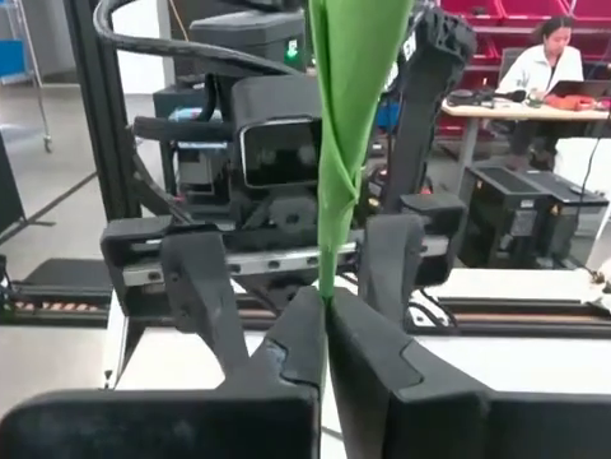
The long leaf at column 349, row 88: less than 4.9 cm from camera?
no
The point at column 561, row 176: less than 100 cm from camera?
no
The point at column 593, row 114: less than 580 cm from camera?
yes
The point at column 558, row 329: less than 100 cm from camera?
yes
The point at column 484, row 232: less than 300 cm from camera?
yes
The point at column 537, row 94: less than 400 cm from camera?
yes
